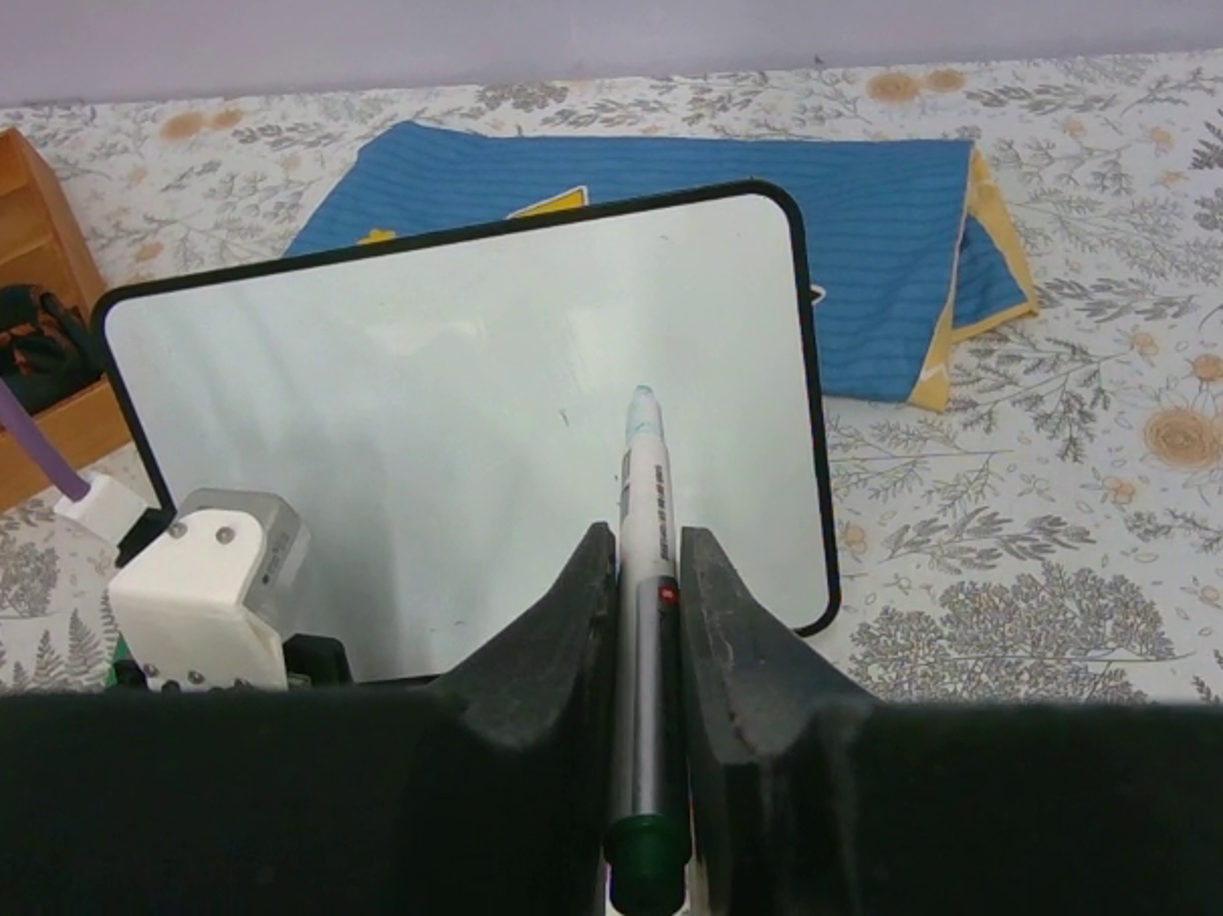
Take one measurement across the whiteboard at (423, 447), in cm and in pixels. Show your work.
True size ≈ 29.4 cm
Opposite edges: (155, 479), (818, 401)
Size in pixels = √((818 - 155)² + (479 - 401)²) = 668 px
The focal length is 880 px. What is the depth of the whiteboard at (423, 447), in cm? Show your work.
Distance from the camera = focal length · true size / size in pixels = 880 · 29.4 / 668 = 38.7 cm
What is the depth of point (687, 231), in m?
0.34
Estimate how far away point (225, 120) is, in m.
0.76
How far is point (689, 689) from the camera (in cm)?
9.6
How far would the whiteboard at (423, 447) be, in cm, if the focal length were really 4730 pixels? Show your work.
Distance from the camera = focal length · true size / size in pixels = 4730 · 29.4 / 668 = 208.2 cm
